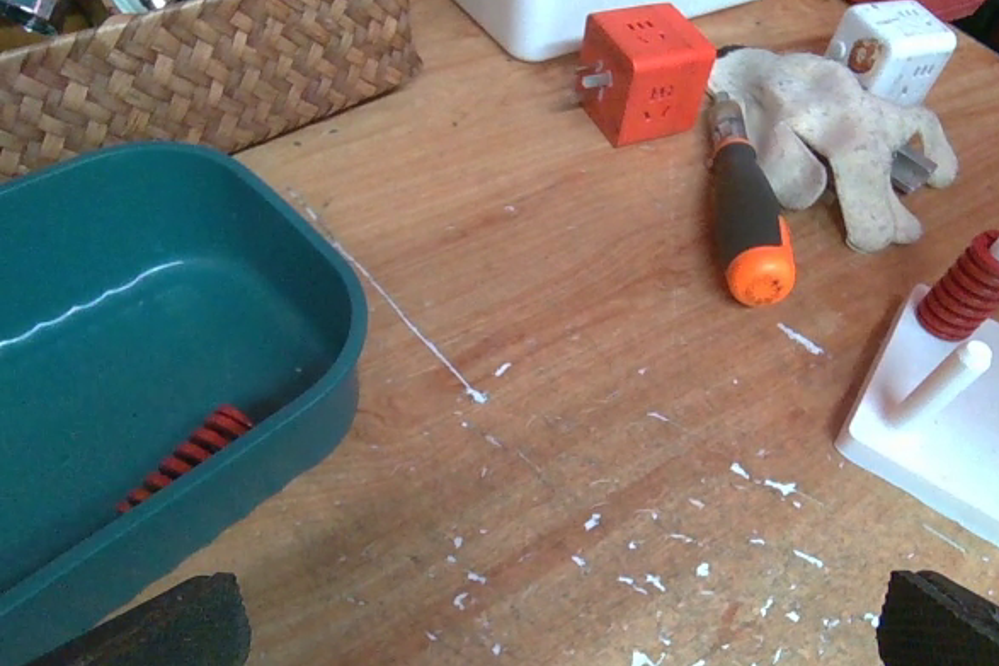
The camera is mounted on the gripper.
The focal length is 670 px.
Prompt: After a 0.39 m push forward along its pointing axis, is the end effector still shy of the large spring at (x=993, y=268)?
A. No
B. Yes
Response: A. No

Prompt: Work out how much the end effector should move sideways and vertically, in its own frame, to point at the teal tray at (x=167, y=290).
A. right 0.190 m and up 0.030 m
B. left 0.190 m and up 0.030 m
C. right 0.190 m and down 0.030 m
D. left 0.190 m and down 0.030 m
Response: D. left 0.190 m and down 0.030 m

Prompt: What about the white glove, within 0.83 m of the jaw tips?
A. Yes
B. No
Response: A. Yes

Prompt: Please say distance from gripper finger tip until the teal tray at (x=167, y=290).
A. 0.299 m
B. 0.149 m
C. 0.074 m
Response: A. 0.299 m

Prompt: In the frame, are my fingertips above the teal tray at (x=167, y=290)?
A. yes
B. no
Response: B. no

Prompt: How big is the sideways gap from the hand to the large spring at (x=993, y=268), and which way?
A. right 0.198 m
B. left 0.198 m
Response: A. right 0.198 m

